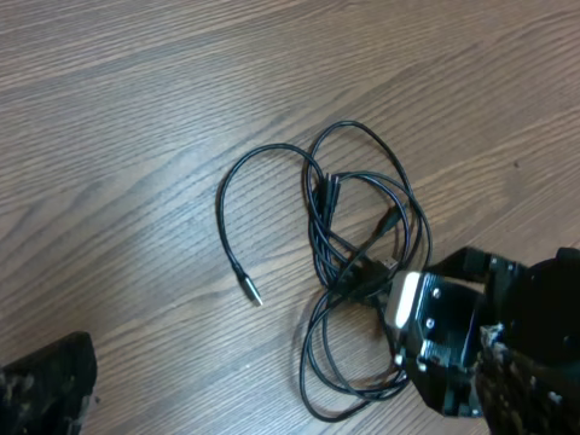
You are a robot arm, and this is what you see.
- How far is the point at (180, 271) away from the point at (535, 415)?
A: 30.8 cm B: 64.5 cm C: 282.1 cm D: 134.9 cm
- A
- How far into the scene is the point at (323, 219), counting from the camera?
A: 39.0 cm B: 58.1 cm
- A
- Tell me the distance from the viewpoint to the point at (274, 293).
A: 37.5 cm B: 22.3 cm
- A
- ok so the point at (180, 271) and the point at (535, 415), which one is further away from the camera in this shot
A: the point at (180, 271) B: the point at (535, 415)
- A
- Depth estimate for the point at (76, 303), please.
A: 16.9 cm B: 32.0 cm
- B
